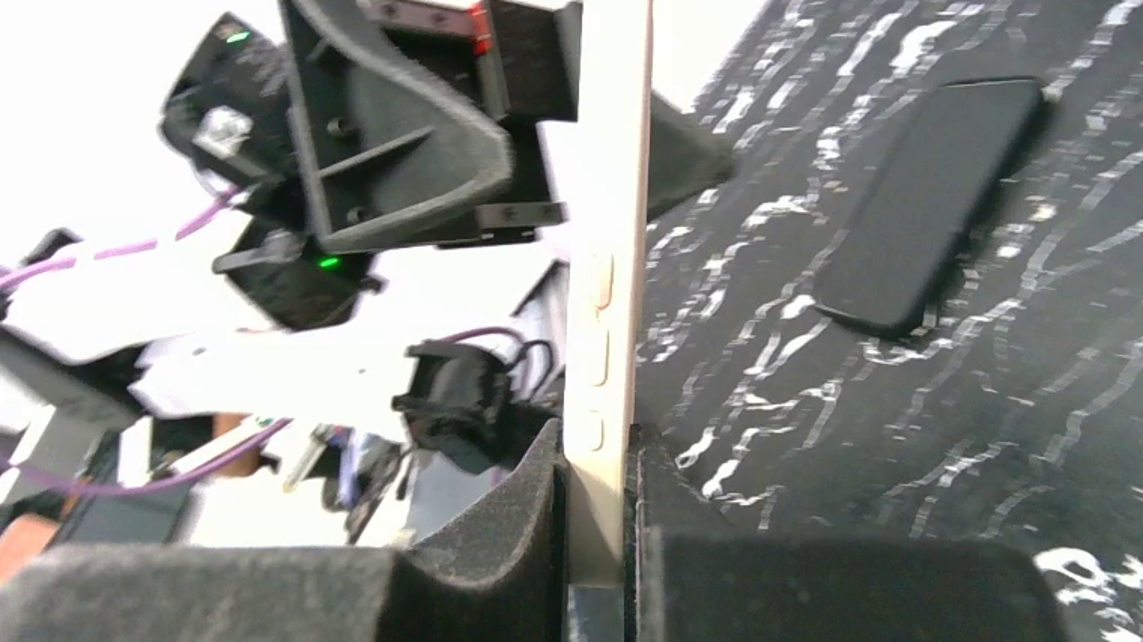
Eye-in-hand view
Input: How long would the separate black phone be if I held it up to a ruler? (Unit: mm) Format: JSON
Output: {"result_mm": 152}
Input: How far back from the lens is the separate black phone? (Unit: mm) Format: JSON
Output: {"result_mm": 352}
